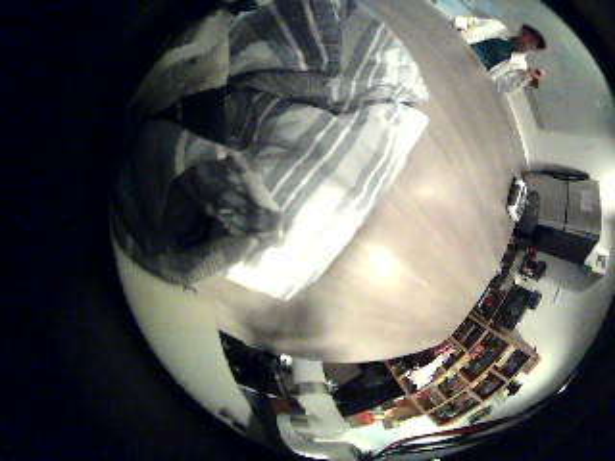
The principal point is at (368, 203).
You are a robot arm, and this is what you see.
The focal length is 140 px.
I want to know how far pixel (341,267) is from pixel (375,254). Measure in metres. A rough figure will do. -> 0.06 metres
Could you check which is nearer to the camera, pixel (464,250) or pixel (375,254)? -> pixel (375,254)
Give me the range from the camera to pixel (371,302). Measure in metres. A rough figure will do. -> 0.25 metres
